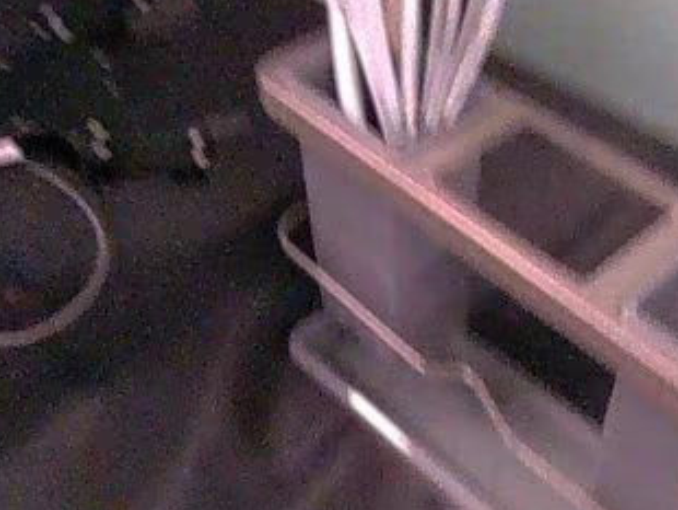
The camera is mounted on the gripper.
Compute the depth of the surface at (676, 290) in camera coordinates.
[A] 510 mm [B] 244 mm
[B] 244 mm
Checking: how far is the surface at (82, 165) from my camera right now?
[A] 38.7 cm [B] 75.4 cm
[A] 38.7 cm
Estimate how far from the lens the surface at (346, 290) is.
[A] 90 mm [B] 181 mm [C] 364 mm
[C] 364 mm
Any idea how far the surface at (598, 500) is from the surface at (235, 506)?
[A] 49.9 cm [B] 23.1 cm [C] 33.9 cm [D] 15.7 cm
[D] 15.7 cm
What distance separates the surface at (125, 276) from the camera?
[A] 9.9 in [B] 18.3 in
[B] 18.3 in
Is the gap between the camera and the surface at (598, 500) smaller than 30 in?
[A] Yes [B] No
[A] Yes
